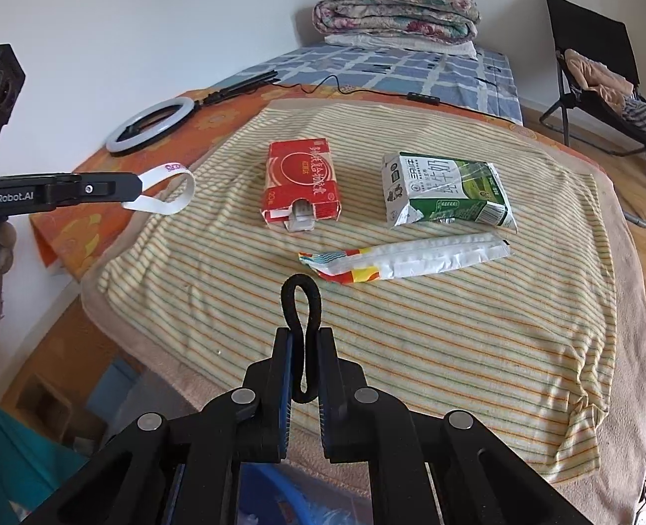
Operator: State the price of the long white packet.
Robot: Can't tell from the photo.
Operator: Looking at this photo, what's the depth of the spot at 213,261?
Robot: Along the camera's viewing axis, the spot at 213,261 is 28.7 cm out.
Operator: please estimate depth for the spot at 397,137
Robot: The spot at 397,137 appears at a camera distance of 39.9 cm.
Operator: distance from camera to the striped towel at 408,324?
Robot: From where the picture was taken, the striped towel at 408,324 is about 22.5 cm away.
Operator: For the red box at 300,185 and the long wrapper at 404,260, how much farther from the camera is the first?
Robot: The red box at 300,185 is more remote from the camera than the long wrapper at 404,260 by 6.7 cm.
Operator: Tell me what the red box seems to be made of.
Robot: It seems to be made of thin cardboard.
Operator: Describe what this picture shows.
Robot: A black gripper holds a black loop over a striped cloth on which lie a red box, a green-and-white carton and a long white packet, with a folded quilt and a black chair in the background.
